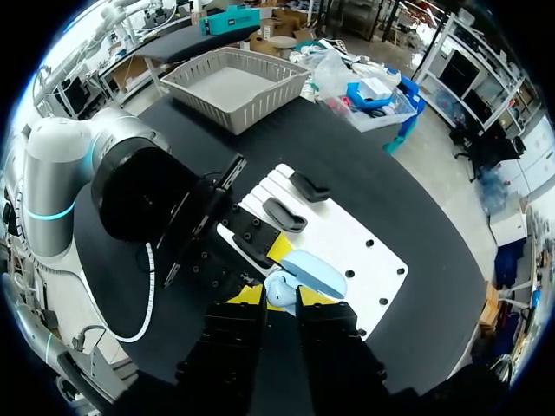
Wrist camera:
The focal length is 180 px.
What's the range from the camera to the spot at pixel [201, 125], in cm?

Roughly 34.9 cm.

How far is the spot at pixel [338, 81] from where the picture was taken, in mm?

The camera is 634 mm from the spot at pixel [338, 81].

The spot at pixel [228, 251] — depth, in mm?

Looks like 267 mm.

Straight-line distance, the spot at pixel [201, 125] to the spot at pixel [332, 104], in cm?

42.6 cm or so.

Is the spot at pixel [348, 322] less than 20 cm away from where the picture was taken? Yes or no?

yes

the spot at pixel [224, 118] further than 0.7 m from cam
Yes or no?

no

